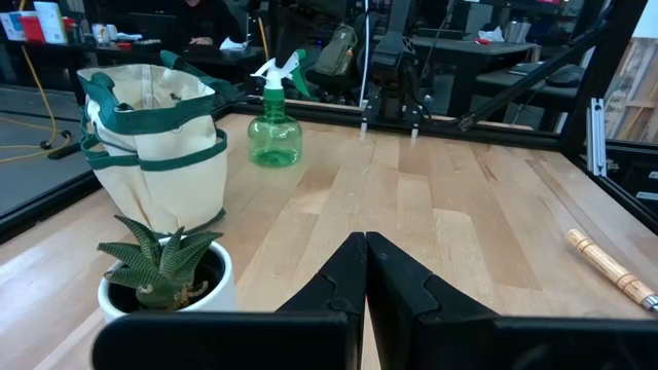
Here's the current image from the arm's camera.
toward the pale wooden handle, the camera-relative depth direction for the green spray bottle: closer
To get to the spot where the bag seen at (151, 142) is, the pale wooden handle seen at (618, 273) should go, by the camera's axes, 44cm to the left, 12cm up and 8cm back.
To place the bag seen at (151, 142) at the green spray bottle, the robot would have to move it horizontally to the right in the image.
